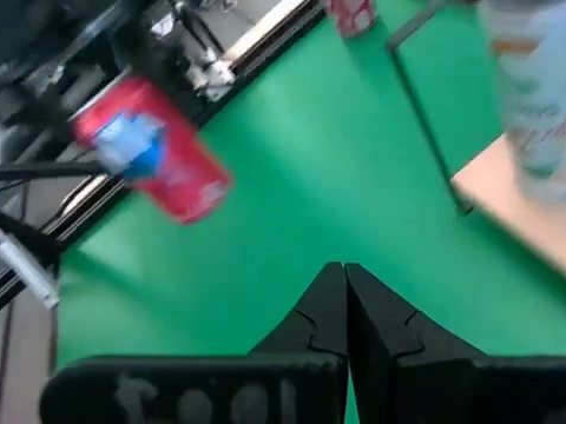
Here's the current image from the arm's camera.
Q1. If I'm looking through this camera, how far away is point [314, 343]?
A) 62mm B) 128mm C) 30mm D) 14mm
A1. A) 62mm

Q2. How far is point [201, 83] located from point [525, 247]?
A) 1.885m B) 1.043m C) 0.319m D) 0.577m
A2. D) 0.577m

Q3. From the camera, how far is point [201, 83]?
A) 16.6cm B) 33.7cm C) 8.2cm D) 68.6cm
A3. D) 68.6cm

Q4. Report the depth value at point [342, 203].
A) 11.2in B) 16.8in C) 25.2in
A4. B) 16.8in

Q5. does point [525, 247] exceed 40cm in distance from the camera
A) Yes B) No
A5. B) No

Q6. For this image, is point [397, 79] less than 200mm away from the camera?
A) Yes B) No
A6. B) No

